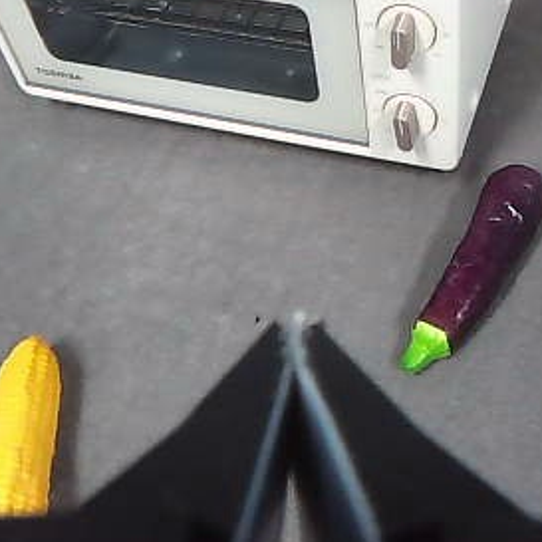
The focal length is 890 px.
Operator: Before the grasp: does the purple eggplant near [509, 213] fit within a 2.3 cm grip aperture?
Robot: no
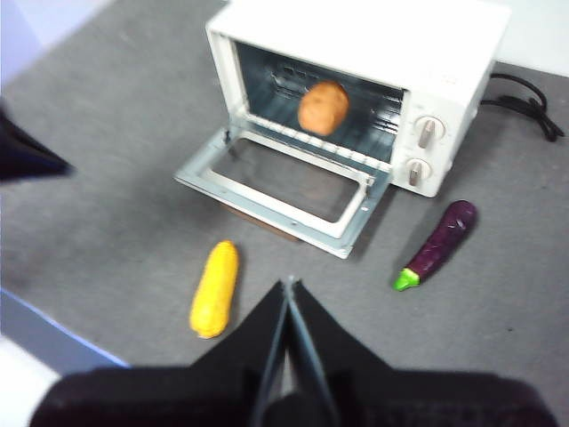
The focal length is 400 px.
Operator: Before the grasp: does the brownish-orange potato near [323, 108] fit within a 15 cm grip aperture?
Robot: yes
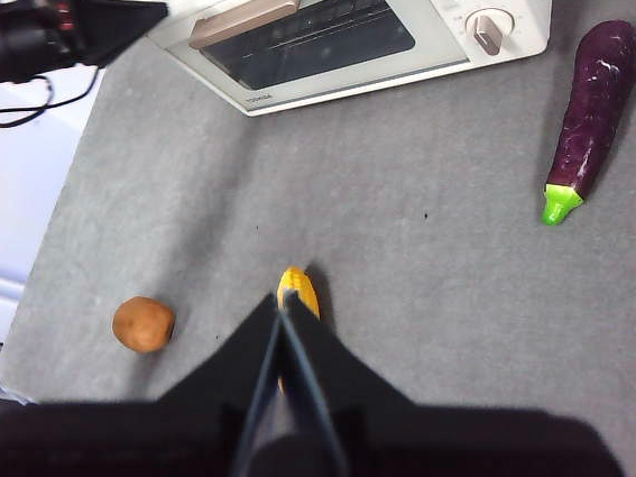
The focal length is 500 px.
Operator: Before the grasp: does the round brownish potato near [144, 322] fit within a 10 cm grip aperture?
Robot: yes
